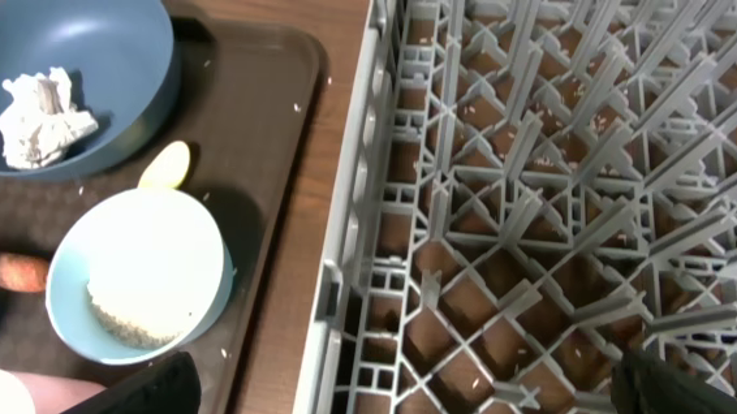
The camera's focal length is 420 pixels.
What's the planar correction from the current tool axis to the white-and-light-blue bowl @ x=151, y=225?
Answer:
left: 18.4 cm, down: 5.4 cm
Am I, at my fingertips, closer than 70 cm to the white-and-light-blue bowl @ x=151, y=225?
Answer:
yes
